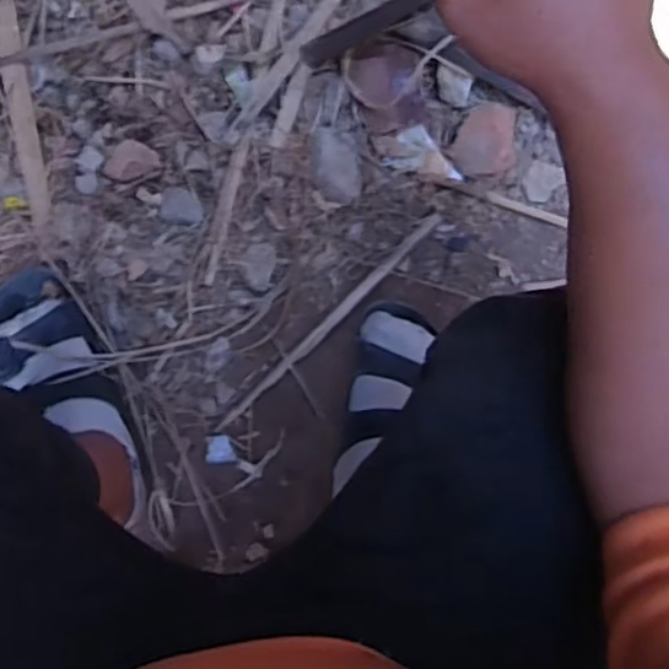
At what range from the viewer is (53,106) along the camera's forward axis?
0.75 m

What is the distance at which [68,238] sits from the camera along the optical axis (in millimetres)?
741

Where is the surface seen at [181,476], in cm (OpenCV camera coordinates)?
(-16.0, 14.9, 79.4)

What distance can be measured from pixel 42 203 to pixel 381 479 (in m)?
0.48

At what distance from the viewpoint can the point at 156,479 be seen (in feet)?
2.60

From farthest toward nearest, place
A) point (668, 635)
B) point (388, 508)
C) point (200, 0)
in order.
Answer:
point (200, 0), point (388, 508), point (668, 635)

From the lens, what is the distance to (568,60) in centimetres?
32.9

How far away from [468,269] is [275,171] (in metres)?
0.23

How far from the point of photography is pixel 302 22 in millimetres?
745

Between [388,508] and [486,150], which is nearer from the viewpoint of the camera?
[388,508]

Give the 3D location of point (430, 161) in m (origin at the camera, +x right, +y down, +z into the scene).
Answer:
(0.098, -0.177, 0.773)

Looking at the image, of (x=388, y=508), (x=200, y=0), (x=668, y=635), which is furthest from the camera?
(x=200, y=0)

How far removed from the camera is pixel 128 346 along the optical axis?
0.77m

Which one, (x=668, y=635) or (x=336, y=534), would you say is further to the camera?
(x=336, y=534)

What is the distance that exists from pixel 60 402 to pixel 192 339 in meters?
0.14

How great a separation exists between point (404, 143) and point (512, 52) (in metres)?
0.44

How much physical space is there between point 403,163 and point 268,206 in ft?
0.48

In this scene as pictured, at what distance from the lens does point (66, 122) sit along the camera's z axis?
2.462 ft

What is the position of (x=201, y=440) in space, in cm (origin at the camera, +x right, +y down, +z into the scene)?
(-13.9, 11.0, 79.4)

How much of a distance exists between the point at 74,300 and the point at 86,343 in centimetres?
4.4

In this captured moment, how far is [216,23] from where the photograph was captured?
30.03 inches

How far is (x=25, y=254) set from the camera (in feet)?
2.43

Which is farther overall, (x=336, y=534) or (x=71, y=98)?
(x=71, y=98)
